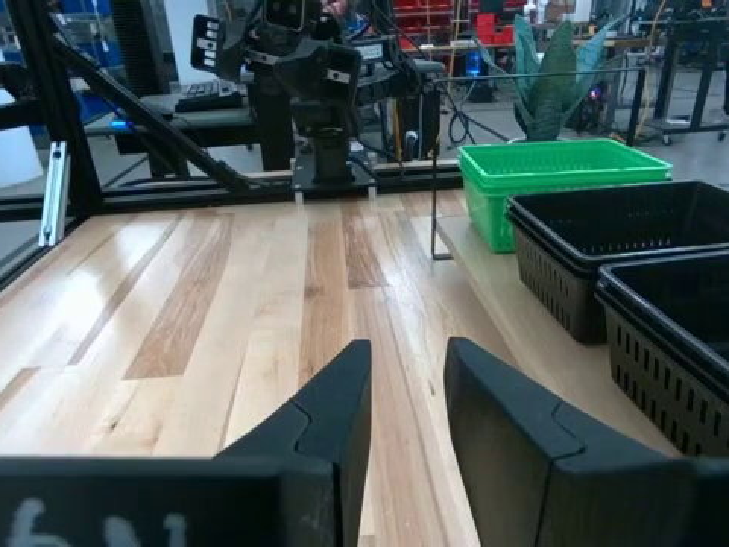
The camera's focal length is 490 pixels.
Of the surface at (558,432) and the surface at (533,309), the lower depth value goes to the surface at (558,432).
With the surface at (594,301) set to zero depth, the surface at (298,239) sits at twenty-nine centimetres.
The surface at (662,377) lies at roughly twenty-two centimetres from the camera.
The surface at (574,178) appears at a camera distance of forty centimetres.
A straight line from the surface at (574,178) to the surface at (298,239) would be thirty-one centimetres long.
The surface at (518,376) appears at a camera distance of eight centimetres.
